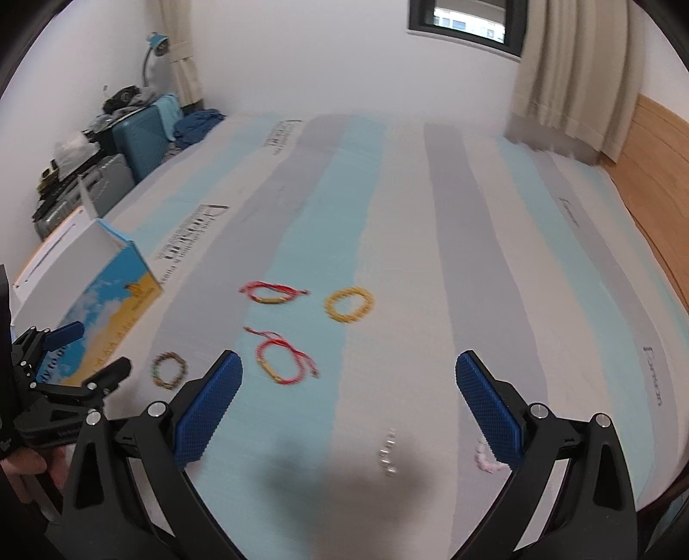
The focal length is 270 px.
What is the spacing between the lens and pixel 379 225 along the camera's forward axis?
1.718 ft

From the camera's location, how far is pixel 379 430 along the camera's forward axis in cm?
26.6

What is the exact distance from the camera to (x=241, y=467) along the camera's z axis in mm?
227

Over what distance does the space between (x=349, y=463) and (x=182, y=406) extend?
0.793 feet

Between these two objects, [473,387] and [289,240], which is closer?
[473,387]

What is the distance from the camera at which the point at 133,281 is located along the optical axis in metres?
0.314

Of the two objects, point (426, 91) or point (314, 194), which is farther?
point (426, 91)

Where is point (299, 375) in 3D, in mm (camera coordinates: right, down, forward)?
(-65, 116, 306)

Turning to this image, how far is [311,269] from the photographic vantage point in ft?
1.428

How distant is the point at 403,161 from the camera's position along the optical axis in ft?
2.379

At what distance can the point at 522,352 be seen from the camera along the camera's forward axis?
1.076 feet

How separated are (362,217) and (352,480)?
0.467 m

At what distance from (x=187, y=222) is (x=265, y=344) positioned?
407 mm

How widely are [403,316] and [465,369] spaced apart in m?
0.272

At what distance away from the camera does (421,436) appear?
0.853ft

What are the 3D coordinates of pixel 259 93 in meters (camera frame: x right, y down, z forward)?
(-0.421, -0.846, 0.927)

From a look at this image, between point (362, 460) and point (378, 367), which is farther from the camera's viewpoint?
point (378, 367)
